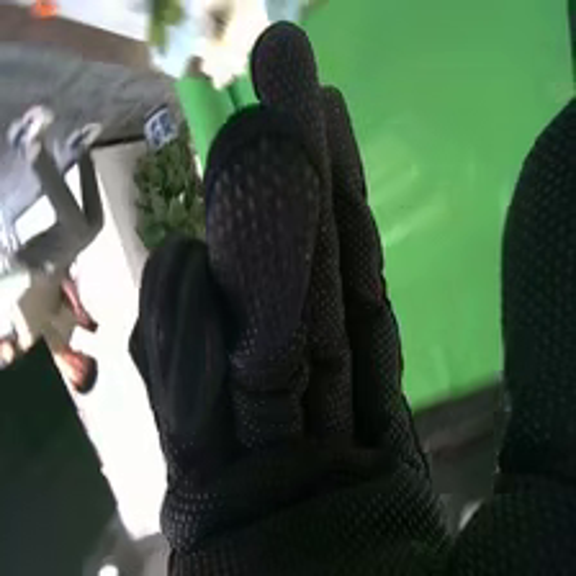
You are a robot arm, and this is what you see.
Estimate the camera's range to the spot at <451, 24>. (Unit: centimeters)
106.9 centimeters
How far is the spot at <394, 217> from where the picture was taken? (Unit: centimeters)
123.1 centimeters
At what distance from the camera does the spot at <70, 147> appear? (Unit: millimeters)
2362 millimeters
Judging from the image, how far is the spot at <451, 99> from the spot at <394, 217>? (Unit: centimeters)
32.3 centimeters
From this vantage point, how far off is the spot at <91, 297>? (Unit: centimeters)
282.8 centimeters
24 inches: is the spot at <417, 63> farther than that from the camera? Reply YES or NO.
YES
